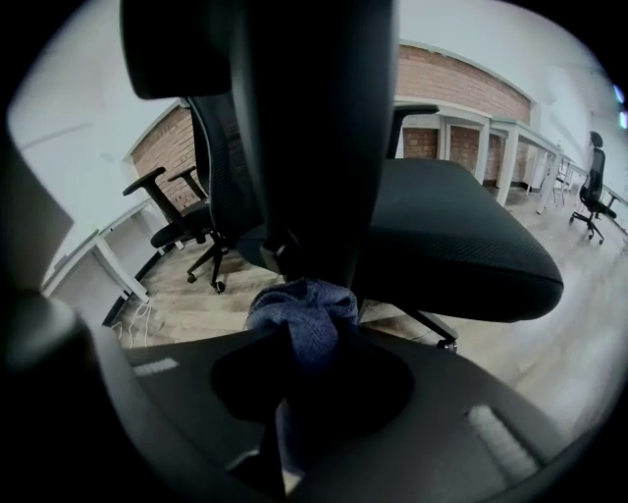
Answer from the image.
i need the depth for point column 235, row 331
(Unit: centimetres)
57 centimetres from the camera.

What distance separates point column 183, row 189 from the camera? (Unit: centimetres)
125 centimetres or so.

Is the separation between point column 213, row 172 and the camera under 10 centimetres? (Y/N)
N

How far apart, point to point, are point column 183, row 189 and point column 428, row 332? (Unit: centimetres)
Looks like 228 centimetres.

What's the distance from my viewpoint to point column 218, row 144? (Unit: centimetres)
It's about 16 centimetres away.

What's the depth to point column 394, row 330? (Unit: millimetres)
Close to 453 millimetres.

